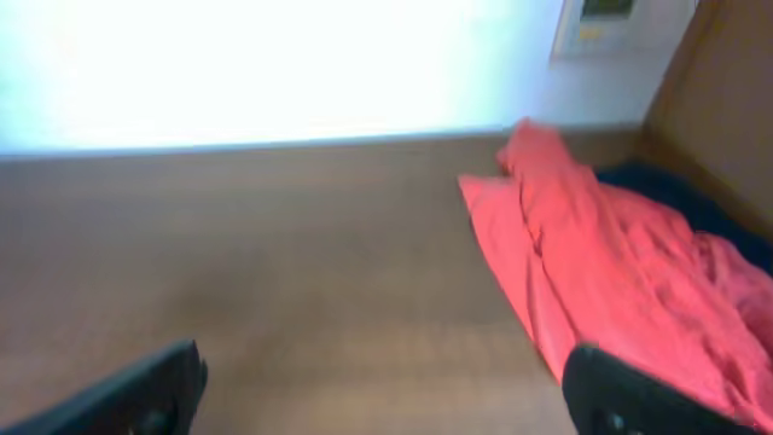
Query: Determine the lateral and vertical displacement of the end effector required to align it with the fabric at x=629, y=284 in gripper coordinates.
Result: 27.3 centimeters to the right; 17.8 centimeters down
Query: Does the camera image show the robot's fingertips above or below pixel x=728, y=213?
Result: below
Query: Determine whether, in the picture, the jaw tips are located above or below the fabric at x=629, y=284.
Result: below
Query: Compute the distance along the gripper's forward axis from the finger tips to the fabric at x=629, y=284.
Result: 29.4 centimeters
